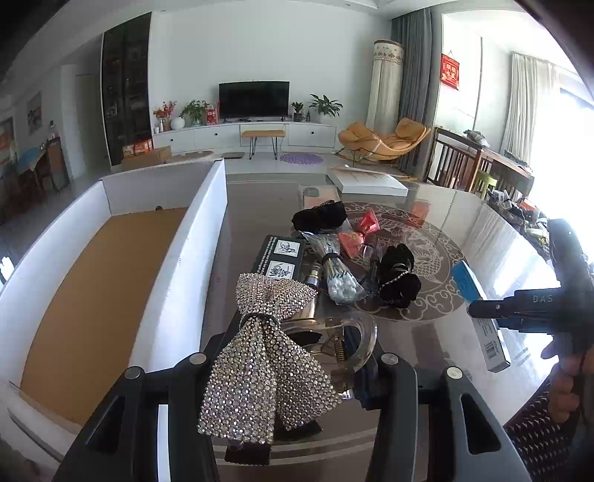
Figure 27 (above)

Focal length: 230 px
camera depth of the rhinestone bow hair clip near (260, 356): 0.080 meters
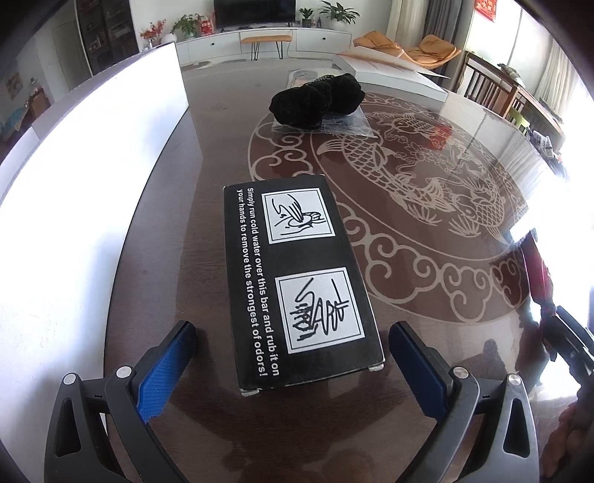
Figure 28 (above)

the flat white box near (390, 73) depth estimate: 0.280 meters
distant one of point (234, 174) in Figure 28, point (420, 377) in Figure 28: Point (234, 174) in Figure 28
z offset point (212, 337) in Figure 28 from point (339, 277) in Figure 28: 0.020 meters
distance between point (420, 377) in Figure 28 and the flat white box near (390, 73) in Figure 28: 0.451 meters
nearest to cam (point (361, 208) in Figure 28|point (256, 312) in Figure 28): Point (256, 312) in Figure 28
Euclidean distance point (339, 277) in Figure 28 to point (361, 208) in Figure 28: 0.081 meters
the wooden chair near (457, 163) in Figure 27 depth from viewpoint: 1.800 meters
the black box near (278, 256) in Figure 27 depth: 0.298 meters
